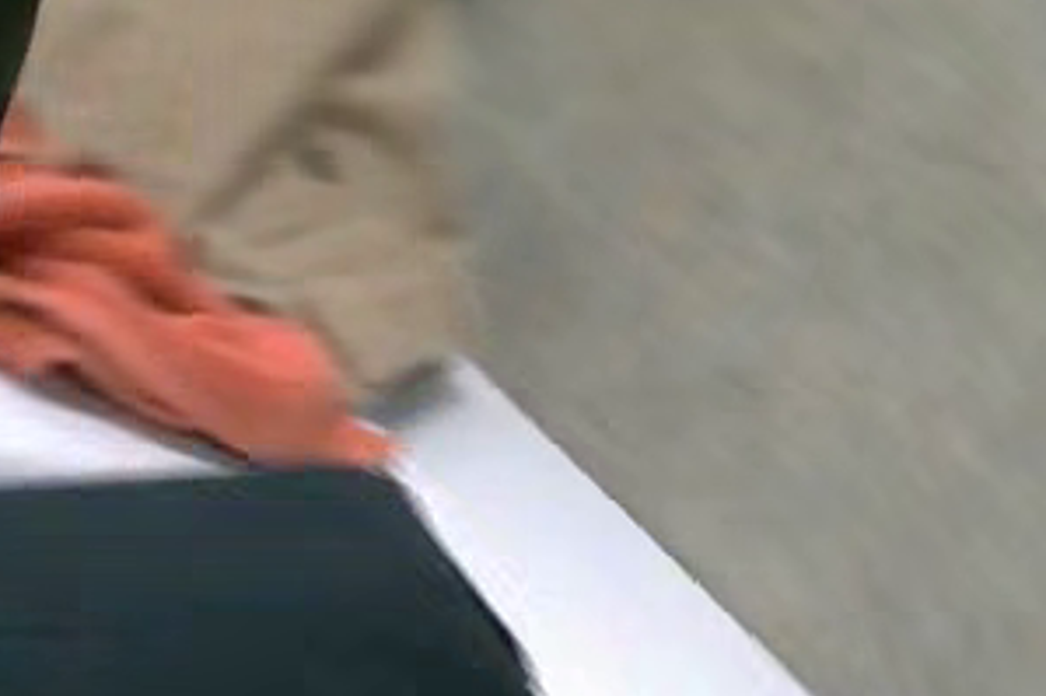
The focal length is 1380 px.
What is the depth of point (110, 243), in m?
0.505
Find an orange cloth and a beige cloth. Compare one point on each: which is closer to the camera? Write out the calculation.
Orange cloth: at (134, 316), depth ~ 47.2 cm
Beige cloth: at (239, 89), depth ~ 62.3 cm
Compare the depths: 47.2 < 62.3
Closer: orange cloth
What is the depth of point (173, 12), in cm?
61.9
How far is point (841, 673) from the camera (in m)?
0.681
